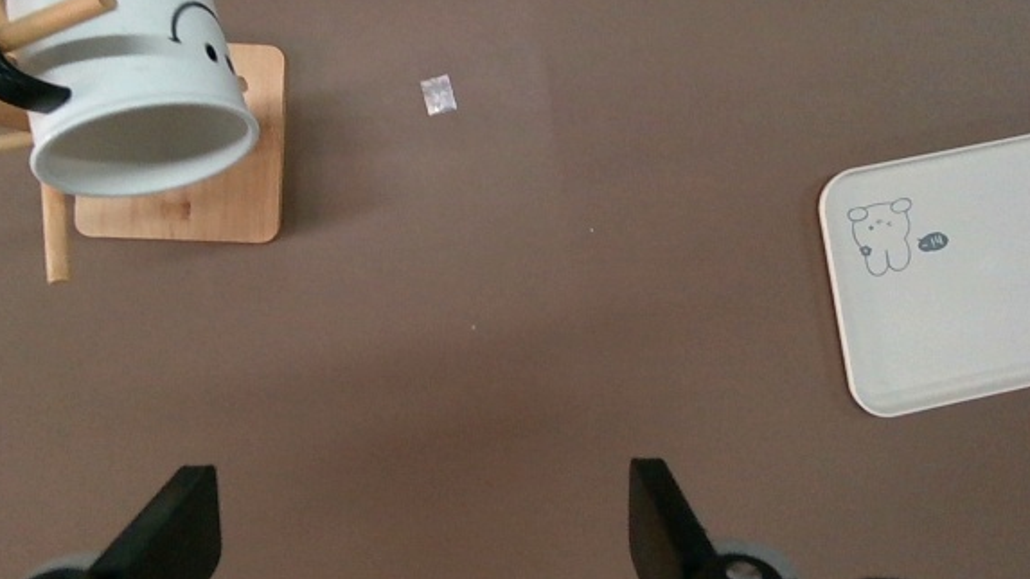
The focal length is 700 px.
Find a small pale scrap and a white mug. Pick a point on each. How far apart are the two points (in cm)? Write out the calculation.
Small pale scrap: at (437, 89), depth ~ 58.2 cm
White mug: at (130, 96), depth ~ 28.0 cm
Gap in the image plane ~ 12.2 cm
Depth gap = 58.2 - 28.0 = 30.2 cm
Distance = sqrt(gap in the image plane**2 + depth gap**2) = sqrt(12.2**2 + 30.2**2) = 32.6 cm
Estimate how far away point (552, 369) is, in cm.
58.9
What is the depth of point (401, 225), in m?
0.580
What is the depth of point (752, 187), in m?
0.600
